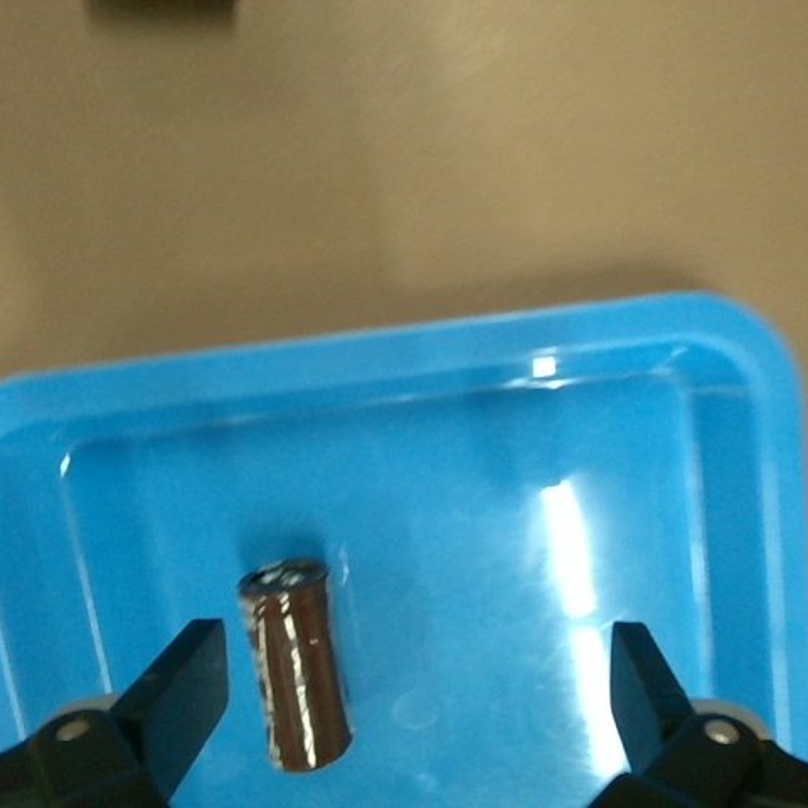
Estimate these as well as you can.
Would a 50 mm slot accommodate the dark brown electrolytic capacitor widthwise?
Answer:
Yes.
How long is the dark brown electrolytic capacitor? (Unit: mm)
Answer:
66 mm.
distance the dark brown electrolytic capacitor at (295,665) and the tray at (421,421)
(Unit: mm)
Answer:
87 mm.
